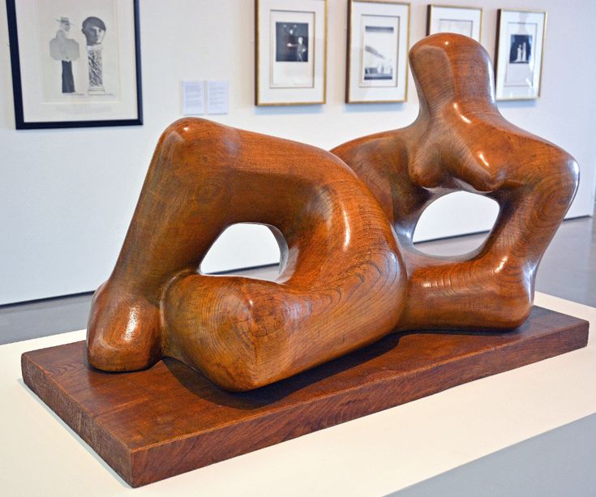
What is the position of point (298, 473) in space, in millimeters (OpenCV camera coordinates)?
(1, 295, 969)

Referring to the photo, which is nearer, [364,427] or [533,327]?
[364,427]

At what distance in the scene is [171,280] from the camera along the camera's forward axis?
3.82 ft

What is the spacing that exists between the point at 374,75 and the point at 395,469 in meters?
3.47

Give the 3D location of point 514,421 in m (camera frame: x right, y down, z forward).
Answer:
(0.33, 0.26, 1.13)

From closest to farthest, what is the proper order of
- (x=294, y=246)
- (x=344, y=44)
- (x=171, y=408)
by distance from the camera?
(x=171, y=408) → (x=294, y=246) → (x=344, y=44)

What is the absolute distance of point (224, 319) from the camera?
3.32 feet

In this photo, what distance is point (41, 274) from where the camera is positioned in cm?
331

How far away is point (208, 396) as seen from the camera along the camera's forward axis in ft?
3.54

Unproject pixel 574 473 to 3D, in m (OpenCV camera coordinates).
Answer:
(0.44, 0.36, 1.18)

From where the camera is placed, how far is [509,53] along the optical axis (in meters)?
4.84

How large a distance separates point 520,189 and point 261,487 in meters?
0.70

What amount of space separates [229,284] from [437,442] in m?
0.37

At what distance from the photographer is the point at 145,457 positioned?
0.92 meters

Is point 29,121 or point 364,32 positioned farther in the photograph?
point 364,32

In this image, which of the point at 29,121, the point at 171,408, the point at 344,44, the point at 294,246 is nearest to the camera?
the point at 171,408

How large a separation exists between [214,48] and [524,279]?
2.57 metres

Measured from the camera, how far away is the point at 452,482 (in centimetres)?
100

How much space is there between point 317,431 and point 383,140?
609mm

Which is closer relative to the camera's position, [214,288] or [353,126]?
[214,288]

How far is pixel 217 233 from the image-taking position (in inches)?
46.1

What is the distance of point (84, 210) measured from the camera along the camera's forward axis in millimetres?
3361

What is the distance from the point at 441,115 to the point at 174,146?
0.53 metres
